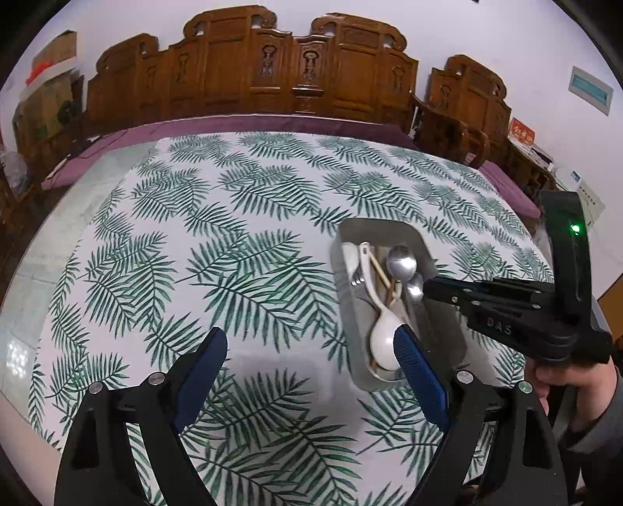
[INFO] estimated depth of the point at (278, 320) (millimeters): 268
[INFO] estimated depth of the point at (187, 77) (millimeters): 884
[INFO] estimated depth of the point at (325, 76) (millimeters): 974
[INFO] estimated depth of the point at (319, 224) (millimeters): 377
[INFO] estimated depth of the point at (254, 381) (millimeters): 221
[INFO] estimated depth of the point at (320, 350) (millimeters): 252
